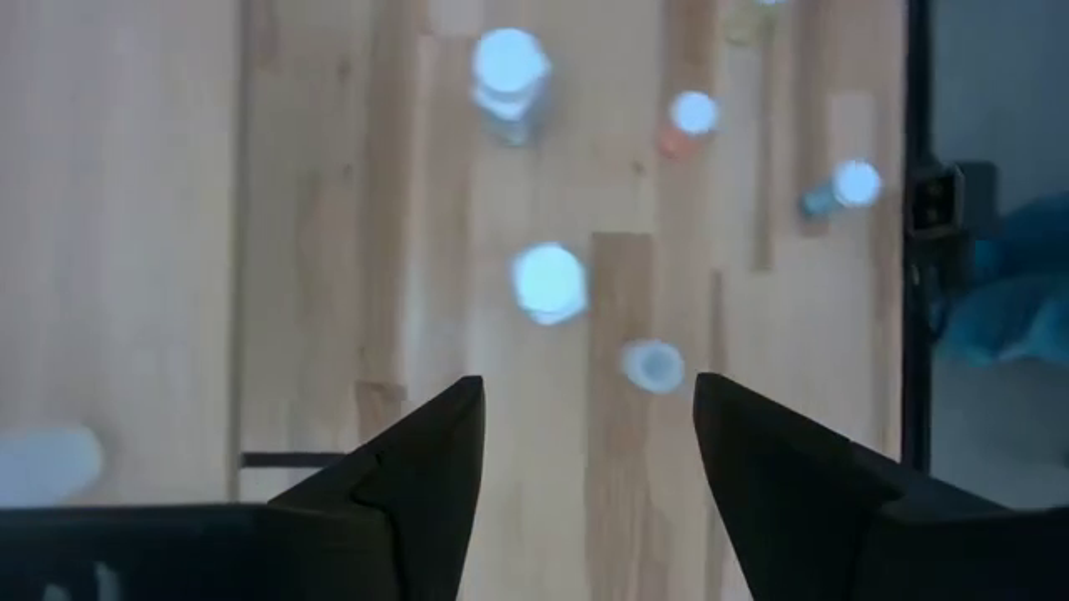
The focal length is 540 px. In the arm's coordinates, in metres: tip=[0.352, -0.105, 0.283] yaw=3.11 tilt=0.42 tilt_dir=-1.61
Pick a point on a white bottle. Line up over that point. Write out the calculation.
White bottle: at (510, 64)
Where the gripper would land: (553, 361)
Offset right in the image ≈ -0.027 m
Offset up in the image ≈ 0.179 m
Image right, in the arm's axes = (cos(yaw), sin(yaw)) = (cos(3.11), sin(3.11)) = (-1.000, 0.032)
Image up, in the arm's axes = (-sin(yaw), cos(yaw)) = (-0.032, -1.000)
Move = offset right · image right + offset up · image up = -0.027 · (-1.000, 0.032) + 0.179 · (-0.032, -1.000) = (0.021, -0.180) m
Goal = tip + move = (0.352, -0.105) + (0.021, -0.180) = (0.373, -0.285) m
Distance to move = √(0.021² + (-0.180)²) = 0.181 m
Lined up before the move (within 0.02 m)? 0.181 ≥ 0.02, so no
